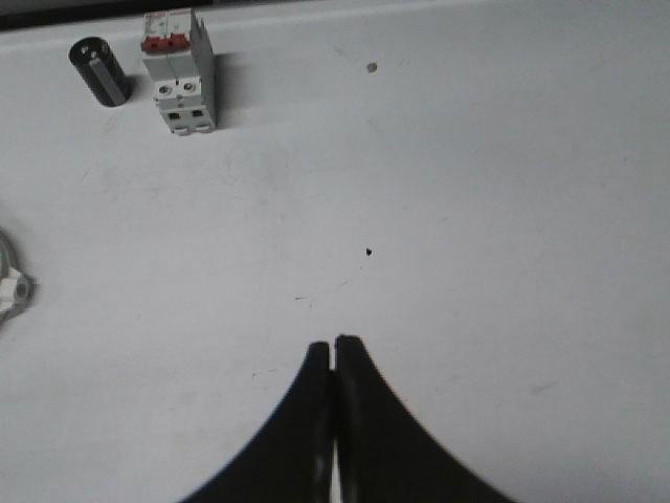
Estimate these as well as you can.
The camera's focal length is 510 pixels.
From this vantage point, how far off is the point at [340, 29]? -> 44.9 cm
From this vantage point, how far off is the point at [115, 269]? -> 36.2 cm
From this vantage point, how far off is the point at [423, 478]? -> 6.4 cm
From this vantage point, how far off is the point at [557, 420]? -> 30.3 cm
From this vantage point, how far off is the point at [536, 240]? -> 35.5 cm
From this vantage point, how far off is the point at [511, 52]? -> 42.8 cm
